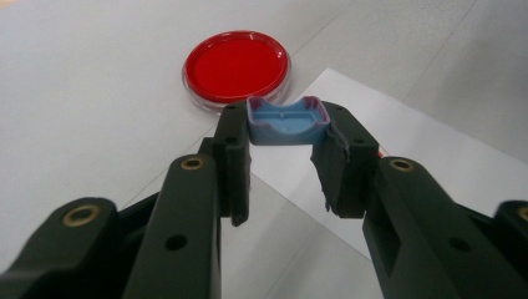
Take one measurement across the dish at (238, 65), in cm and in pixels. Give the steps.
Actual size: about 7.8 cm
Edge pixels: (183, 81), (289, 57)
Apparent size = sqrt((289 - 183)^2 + (81 - 57)^2) = 109 px
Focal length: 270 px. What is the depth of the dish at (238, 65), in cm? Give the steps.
Distance from the camera = focal length * actual size / apparent size = 270 * 7.8 / 109 = 19.3 cm
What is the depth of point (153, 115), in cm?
19.3
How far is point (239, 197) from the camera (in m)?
0.078
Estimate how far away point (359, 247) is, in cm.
13.7
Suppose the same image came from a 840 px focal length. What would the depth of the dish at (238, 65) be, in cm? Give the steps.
Distance from the camera = focal length * actual size / apparent size = 840 * 7.8 / 109 = 60.1 cm
